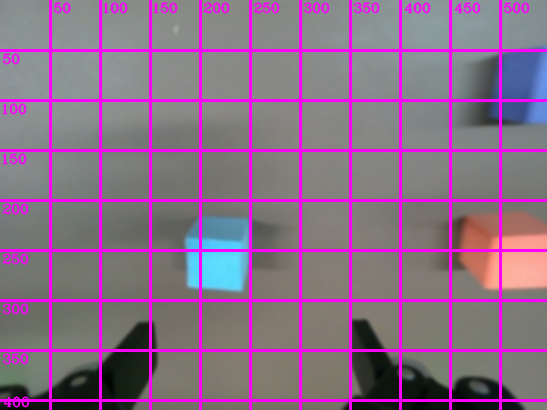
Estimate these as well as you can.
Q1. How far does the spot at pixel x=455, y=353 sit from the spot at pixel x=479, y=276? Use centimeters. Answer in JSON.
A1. {"estimate_cm": 16.4}

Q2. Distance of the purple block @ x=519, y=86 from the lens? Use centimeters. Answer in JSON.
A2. {"estimate_cm": 28.8}

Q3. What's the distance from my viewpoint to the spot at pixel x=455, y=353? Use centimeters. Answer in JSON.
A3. {"estimate_cm": 44.5}

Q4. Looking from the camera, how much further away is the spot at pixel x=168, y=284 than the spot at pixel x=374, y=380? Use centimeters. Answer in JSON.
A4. {"estimate_cm": 31.4}

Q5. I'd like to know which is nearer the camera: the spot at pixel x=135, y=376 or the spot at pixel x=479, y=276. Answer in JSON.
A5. {"estimate": "spot at pixel x=135, y=376"}

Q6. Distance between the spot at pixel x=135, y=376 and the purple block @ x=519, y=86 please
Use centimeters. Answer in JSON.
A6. {"estimate_cm": 35.6}

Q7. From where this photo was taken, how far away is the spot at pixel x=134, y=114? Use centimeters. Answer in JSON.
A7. {"estimate_cm": 35.3}

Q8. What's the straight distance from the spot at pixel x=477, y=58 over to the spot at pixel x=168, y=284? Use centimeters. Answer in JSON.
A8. {"estimate_cm": 42.7}

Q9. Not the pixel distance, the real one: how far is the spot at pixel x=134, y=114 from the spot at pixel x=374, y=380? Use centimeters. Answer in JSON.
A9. {"estimate_cm": 34.2}

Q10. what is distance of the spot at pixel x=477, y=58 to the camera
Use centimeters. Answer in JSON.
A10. {"estimate_cm": 31.6}

